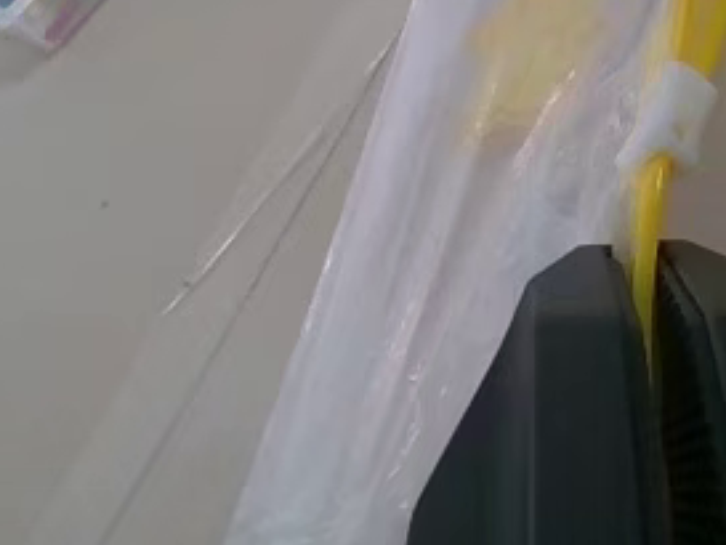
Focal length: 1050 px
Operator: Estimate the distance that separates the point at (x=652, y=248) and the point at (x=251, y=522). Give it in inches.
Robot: about 5.4 in
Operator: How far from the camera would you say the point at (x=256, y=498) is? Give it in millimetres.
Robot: about 216 mm
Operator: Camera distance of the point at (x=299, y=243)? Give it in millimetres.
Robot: about 255 mm
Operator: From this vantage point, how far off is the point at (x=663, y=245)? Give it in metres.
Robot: about 0.094 m
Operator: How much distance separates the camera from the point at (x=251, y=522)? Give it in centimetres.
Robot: about 21.4 cm
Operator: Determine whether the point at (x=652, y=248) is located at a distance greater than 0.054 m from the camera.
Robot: yep
